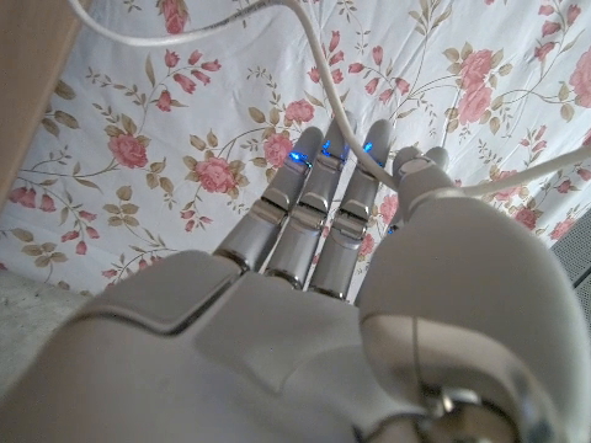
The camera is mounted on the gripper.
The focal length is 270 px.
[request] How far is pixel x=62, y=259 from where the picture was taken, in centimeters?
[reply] Roughly 49 cm from the viewpoint.
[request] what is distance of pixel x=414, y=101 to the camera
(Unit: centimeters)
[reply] The camera is 42 cm from pixel x=414, y=101.
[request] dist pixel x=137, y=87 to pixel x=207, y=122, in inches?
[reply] That's roughly 4 in.
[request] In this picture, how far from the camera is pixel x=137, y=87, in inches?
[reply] It's about 16 in away.
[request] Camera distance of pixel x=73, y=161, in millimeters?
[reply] Looks like 447 mm.
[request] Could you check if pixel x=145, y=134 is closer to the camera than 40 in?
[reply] Yes.
